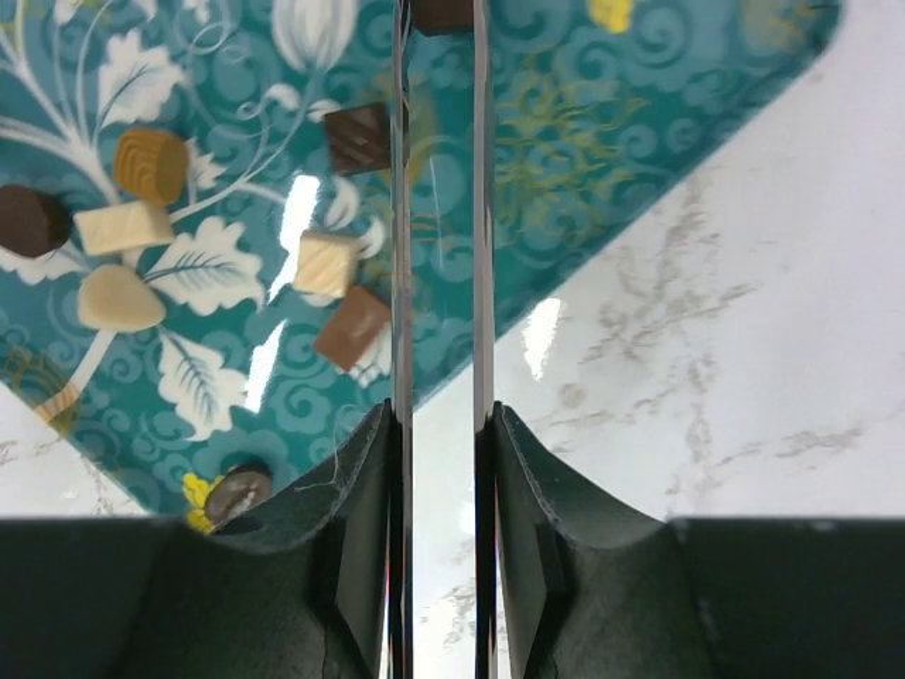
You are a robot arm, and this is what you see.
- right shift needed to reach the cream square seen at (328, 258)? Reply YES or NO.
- NO
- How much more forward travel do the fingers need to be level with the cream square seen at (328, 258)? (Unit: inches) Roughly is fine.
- about 4 in
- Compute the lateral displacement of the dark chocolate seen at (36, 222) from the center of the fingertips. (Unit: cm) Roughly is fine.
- left by 17 cm
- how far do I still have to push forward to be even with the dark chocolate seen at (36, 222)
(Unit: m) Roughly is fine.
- about 0.11 m
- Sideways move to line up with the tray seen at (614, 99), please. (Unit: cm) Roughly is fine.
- right by 7 cm
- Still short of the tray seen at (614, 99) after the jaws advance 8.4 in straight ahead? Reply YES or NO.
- NO
